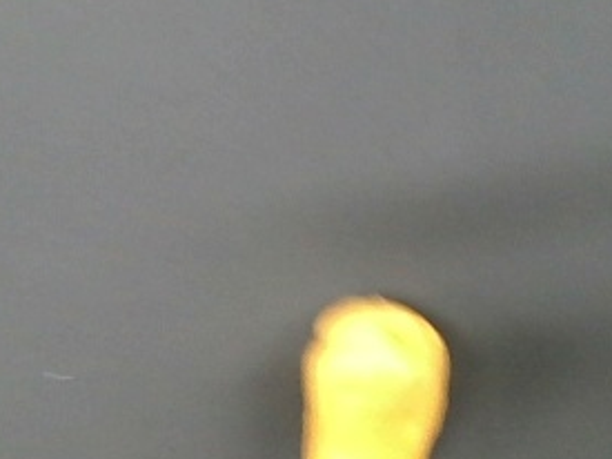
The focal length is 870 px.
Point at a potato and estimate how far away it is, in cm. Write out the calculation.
Pixel: (377, 399)
Opposite edges: (303, 403), (448, 403)
Size in the image = 448 − 303 = 145 px
Actual size ≈ 6.0 cm
Depth = focal length × actual size / size in the image = 870 × 6.0 / 145 = 36.0 cm
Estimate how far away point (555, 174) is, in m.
0.373
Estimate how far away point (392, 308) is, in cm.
37.3
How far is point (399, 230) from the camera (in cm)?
37.8
